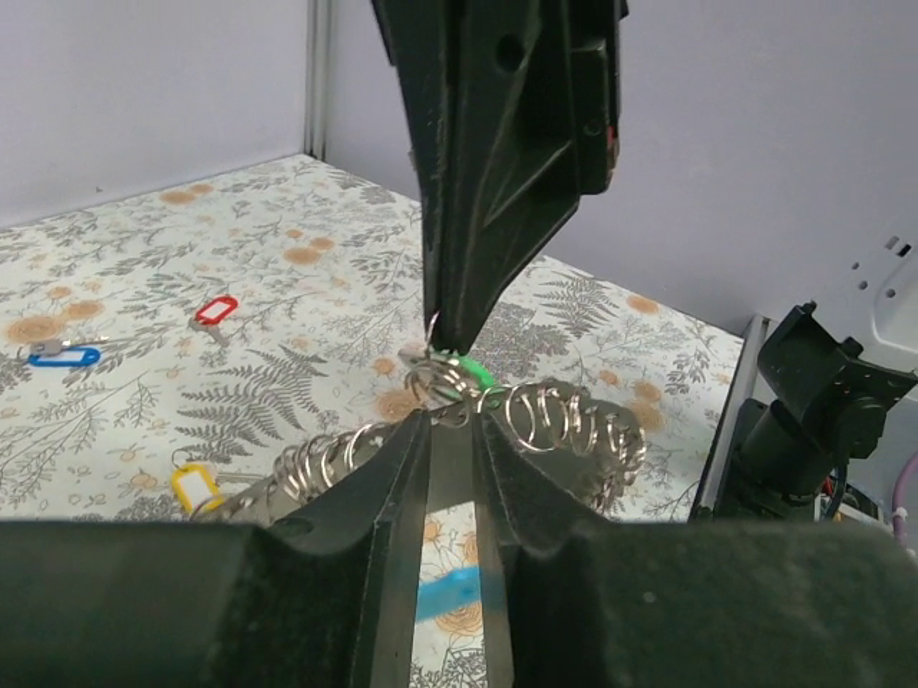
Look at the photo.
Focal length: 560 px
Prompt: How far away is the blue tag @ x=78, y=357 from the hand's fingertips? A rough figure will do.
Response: approx. 42 centimetres

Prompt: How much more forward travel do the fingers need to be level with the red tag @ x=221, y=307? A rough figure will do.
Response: approx. 29 centimetres

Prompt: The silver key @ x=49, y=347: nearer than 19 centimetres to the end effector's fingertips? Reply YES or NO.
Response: NO

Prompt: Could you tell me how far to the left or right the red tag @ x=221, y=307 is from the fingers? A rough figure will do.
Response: left 22 centimetres

